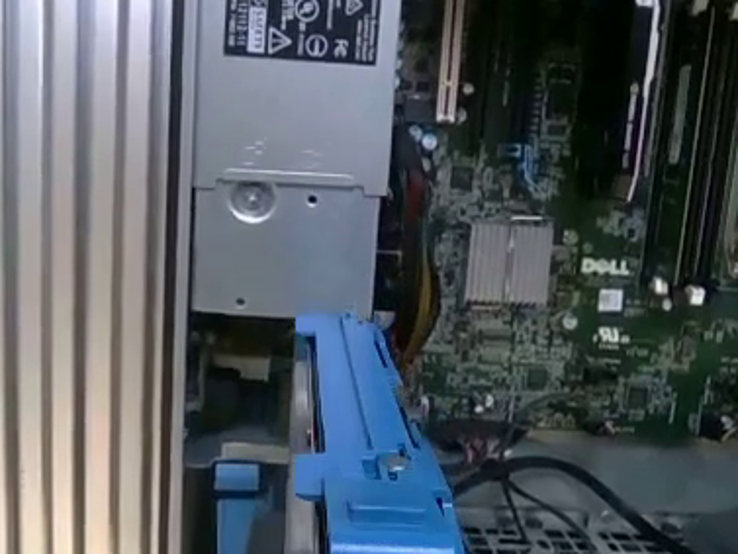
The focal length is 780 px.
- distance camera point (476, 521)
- Roughly 44.6 centimeters from the viewpoint.
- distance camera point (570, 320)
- Roughly 41.8 centimeters from the viewpoint.
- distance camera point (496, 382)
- Roughly 42.6 centimeters from the viewpoint.
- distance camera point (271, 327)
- Roughly 33.2 centimeters from the viewpoint.
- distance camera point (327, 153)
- Roughly 26.0 centimeters from the viewpoint.
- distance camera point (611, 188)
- Roughly 35.3 centimeters from the viewpoint.
